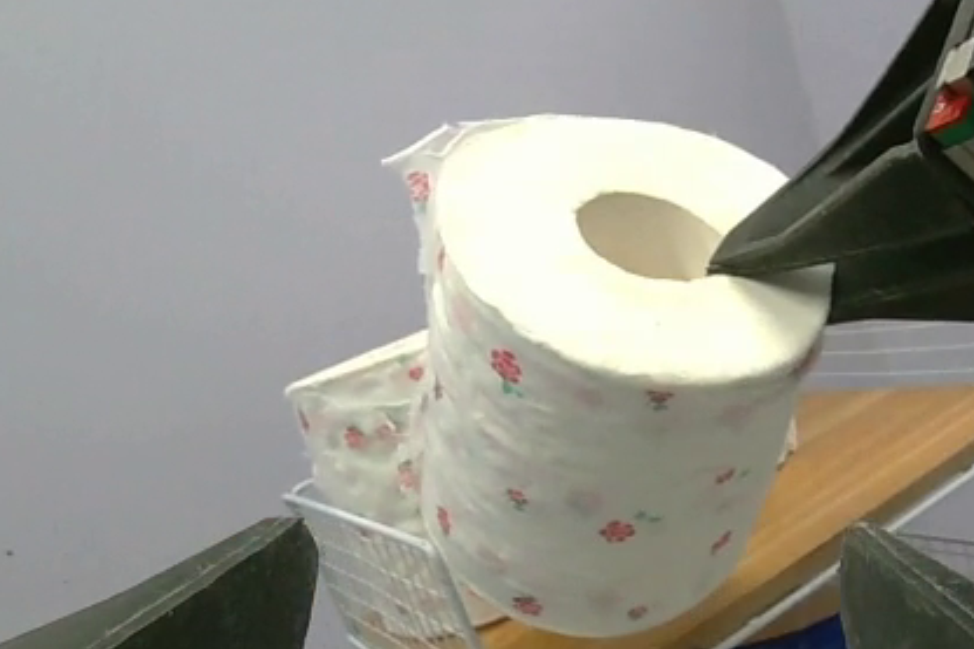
Projected onto the approach axis, the distance from the fingertips to the roll @ [609, 411] comes to 56 millimetres.
In the left-right direction, the roll @ [609, 411] is displaced from the claw by 8 millimetres to the right.
